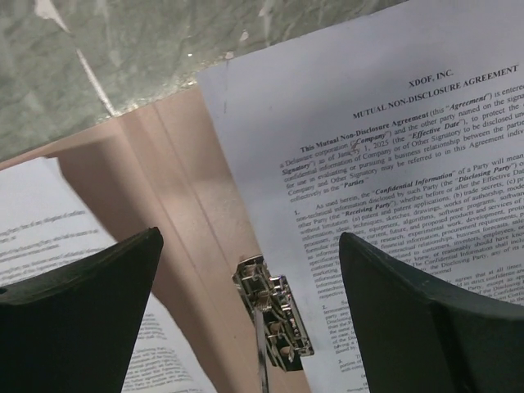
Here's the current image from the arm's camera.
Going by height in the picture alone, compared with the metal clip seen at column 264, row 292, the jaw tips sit higher.
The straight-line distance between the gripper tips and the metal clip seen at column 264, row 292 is 6.7 cm.
